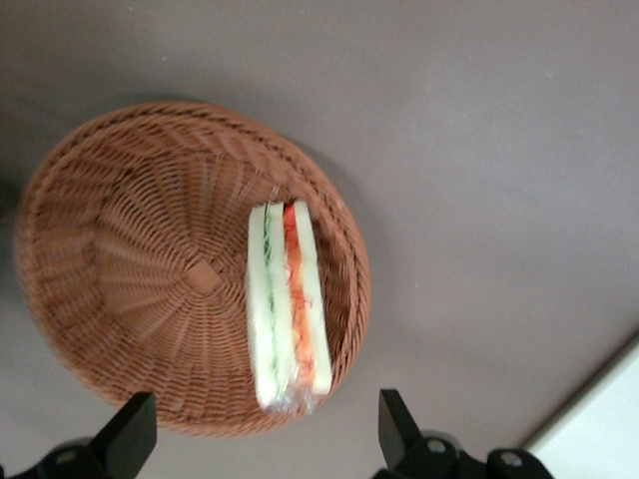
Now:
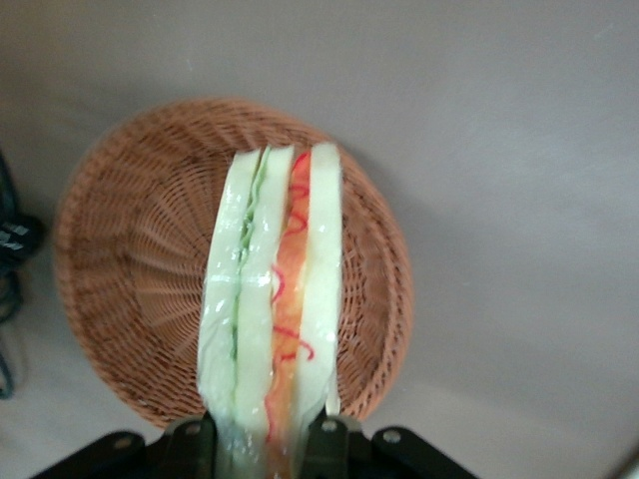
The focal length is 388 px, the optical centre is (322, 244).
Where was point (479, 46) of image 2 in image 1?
[445, 74]
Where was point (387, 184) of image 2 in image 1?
[353, 192]
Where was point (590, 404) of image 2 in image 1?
[510, 390]
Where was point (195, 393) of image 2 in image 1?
[159, 379]
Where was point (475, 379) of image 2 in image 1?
[418, 369]
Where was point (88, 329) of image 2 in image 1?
[48, 318]
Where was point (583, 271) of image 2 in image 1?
[515, 280]
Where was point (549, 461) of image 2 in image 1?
[473, 436]
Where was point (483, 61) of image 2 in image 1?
[448, 88]
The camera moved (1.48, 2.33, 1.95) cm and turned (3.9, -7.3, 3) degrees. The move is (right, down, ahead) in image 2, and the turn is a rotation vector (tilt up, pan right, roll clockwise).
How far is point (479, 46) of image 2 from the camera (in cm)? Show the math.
In image 1: (445, 74)
Lens distortion: small
Corrected for the turn = (445, 74) rotated by (-3.9, 7.3, -3) degrees = (489, 90)
Disparity in y = 90 - 46 = 44 px
Pixels from centre = 90 - 244 = -154 px
Depth = (focal length * move down - pixels from centre * move ahead) / disparity = (388 * 2.33 - (-154) * 1.95) / 44 = (904.04 - (-300.3)) / 44 = 1204.34 / 44 = 27.4 cm
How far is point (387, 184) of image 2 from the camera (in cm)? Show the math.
In image 1: (353, 192)
Lens distortion: small
Corrected for the turn = (353, 192) rotated by (-3.9, 7.3, -3) degrees = (401, 215)
Disparity in y = 215 - 184 = 31 px
Pixels from centre = 215 - 244 = -29 px
Depth = (focal length * move down - pixels from centre * move ahead) / disparity = (388 * 2.33 - (-29) * 1.95) / 31 = (904.04 - (-56.55)) / 31 = 960.59 / 31 = 31.0 cm
